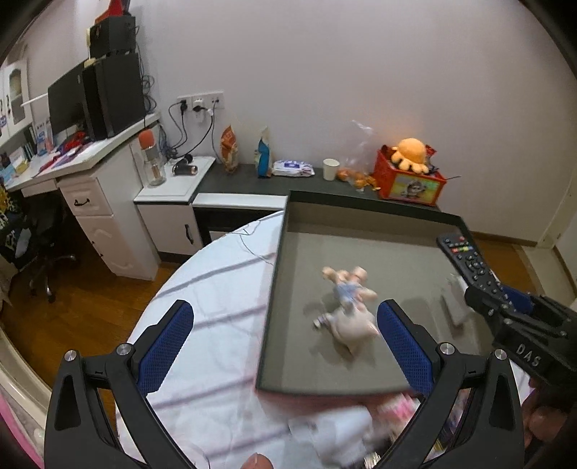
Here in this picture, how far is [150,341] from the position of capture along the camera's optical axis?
0.069 metres

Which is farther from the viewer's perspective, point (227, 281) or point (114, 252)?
point (114, 252)

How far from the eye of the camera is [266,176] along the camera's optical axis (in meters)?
1.000

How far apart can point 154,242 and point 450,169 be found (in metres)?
1.720

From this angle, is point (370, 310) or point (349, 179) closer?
point (370, 310)

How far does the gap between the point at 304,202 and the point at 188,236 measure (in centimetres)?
83.1

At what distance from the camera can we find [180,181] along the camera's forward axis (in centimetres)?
90.6

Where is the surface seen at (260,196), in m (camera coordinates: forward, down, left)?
(0.896, -0.166, 0.091)

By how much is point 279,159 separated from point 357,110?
46.5 cm

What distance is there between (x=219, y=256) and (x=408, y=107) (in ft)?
3.568

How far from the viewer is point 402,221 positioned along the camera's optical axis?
29.1 centimetres

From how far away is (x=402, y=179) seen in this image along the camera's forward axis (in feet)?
2.829

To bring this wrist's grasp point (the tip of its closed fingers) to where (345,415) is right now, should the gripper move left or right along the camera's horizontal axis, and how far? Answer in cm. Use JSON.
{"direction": "right", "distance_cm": 4.7}

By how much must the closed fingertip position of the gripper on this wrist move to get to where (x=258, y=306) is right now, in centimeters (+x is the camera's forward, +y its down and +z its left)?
(9.9, 3.9, 2.7)

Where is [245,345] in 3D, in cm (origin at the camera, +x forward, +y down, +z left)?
(19.7, 10.6, 3.6)

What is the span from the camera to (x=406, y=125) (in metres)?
0.879

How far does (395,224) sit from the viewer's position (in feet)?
0.969

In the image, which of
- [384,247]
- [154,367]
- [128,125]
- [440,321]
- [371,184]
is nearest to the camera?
[154,367]

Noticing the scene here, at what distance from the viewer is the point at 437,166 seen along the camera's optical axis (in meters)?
1.002

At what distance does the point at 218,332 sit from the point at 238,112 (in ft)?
3.295

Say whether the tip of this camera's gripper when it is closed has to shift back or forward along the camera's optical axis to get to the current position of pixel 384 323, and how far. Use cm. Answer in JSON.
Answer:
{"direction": "back", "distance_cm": 3.4}

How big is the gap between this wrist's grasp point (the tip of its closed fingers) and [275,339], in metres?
0.095

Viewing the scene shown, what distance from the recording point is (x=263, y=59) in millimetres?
734

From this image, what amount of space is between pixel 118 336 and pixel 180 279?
0.982 m

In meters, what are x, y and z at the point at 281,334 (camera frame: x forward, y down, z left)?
(0.205, 0.095, 0.001)

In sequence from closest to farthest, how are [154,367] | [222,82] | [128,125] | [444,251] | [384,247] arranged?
[154,367]
[444,251]
[384,247]
[128,125]
[222,82]
